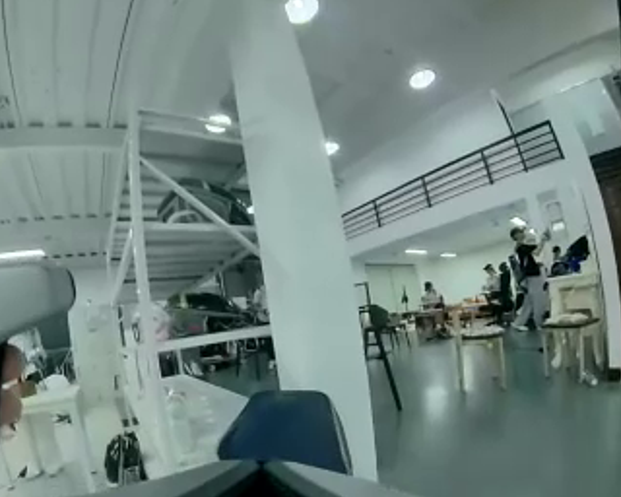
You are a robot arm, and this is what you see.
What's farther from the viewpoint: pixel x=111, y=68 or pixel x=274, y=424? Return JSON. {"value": "pixel x=111, y=68"}
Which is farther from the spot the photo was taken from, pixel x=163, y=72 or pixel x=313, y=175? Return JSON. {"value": "pixel x=163, y=72"}
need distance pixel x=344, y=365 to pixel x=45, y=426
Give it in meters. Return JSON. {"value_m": 2.90}
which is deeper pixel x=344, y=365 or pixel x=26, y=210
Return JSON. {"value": "pixel x=26, y=210"}
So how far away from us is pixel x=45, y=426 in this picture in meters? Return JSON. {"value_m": 1.71}
